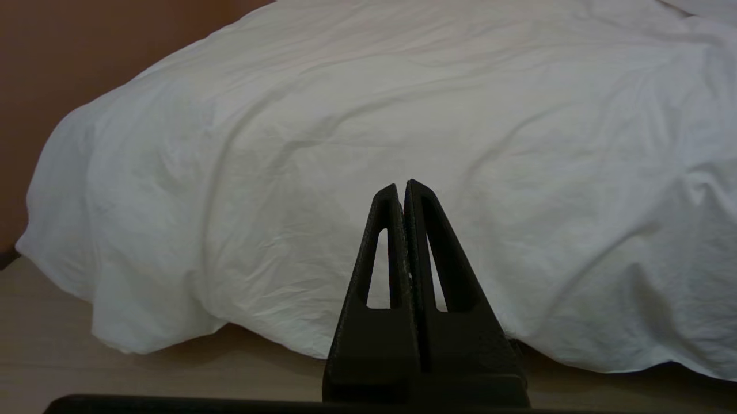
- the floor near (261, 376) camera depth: 81.1 centimeters
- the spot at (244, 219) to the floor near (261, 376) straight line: 44.1 centimeters
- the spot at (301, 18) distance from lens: 98.5 centimeters
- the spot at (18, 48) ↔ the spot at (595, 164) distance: 166.3 centimeters
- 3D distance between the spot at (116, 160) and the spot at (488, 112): 55.2 centimeters
